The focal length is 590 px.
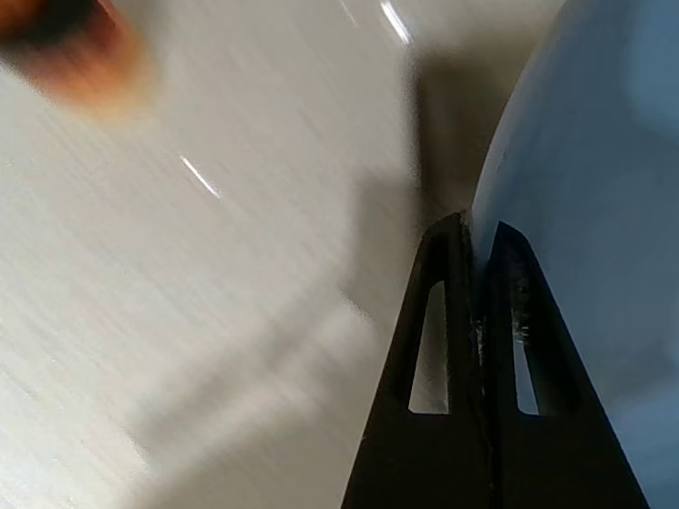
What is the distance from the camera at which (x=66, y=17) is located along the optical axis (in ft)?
0.83

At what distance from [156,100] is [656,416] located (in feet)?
0.86

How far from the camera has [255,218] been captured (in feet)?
0.94

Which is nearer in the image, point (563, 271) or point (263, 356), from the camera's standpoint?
point (563, 271)

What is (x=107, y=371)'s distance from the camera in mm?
279

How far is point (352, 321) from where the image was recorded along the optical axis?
0.883 ft

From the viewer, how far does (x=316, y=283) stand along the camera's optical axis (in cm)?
27.5

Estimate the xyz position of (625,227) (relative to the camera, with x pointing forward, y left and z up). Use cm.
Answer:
(14.7, -7.5, 0.7)

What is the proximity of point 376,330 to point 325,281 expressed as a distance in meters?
0.03

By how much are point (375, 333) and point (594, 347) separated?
0.393ft

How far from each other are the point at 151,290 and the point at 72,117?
9.9 centimetres

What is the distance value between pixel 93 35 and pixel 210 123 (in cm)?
6.1

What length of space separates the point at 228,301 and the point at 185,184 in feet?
0.20

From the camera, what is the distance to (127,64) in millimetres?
296

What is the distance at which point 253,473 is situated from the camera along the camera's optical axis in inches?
10.25

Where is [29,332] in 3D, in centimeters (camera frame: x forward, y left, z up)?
(28.7, 14.0, -3.6)

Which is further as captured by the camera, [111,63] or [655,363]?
[111,63]

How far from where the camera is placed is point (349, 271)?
27.5 cm

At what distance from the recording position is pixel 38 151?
1.008 ft

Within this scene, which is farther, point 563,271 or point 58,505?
point 58,505

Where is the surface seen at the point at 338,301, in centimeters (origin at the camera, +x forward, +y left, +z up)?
(27.2, 0.0, -2.2)
